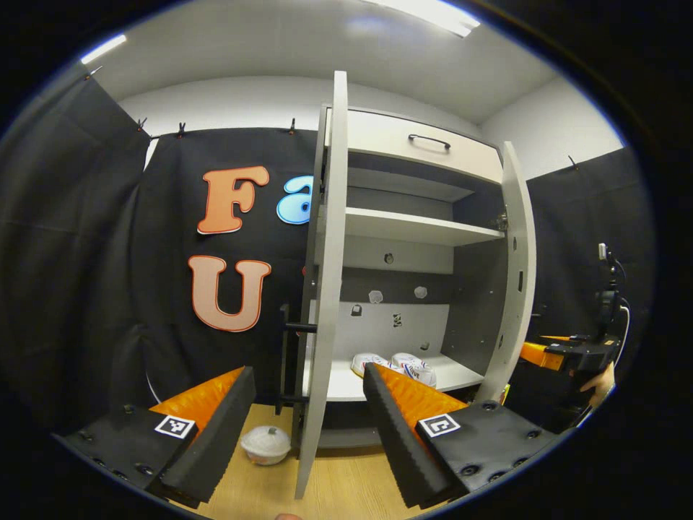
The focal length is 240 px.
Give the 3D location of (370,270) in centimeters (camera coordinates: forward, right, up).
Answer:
(70.2, 7.5, -3.6)

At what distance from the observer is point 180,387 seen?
1.971 ft

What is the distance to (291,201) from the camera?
787 millimetres

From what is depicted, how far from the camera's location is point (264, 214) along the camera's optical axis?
0.762m

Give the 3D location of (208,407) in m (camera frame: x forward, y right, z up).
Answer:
(0.073, -0.061, -0.081)

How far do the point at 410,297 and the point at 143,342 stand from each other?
0.967m

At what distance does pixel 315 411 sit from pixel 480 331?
603mm

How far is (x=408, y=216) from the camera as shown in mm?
488

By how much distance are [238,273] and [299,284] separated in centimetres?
21.7

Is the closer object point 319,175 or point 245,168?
point 319,175

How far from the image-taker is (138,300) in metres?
0.552

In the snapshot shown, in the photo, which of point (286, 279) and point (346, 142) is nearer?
point (346, 142)

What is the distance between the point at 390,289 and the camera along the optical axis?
0.712 m

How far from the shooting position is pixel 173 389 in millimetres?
575

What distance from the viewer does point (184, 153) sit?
69.8 centimetres

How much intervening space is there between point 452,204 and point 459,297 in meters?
0.379

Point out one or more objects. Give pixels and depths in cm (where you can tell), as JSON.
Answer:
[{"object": "bottom shelf", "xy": [453, 374], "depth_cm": 55.4}, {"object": "wooden floor", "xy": [352, 484]}]

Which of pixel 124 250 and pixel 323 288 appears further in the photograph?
pixel 124 250
